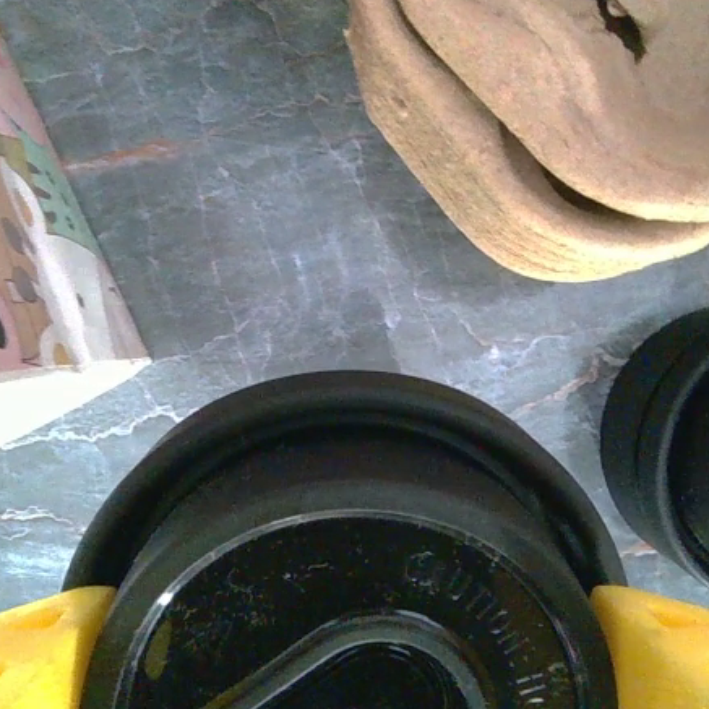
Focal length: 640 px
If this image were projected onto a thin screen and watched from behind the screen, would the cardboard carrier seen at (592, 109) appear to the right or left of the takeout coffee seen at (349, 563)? left
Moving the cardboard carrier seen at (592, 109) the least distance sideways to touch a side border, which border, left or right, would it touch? right
